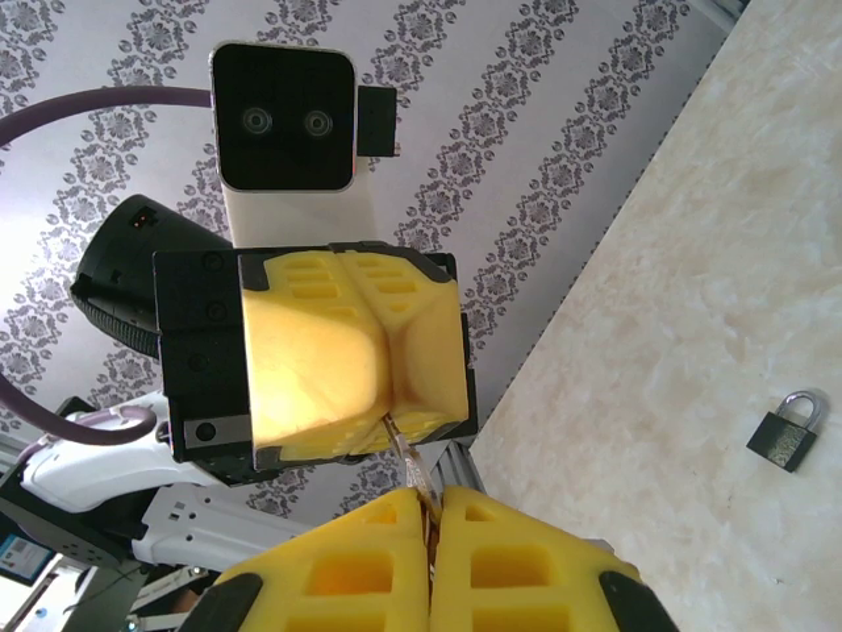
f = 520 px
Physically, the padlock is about 0.052 meters in length.
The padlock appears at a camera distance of 0.325 meters.
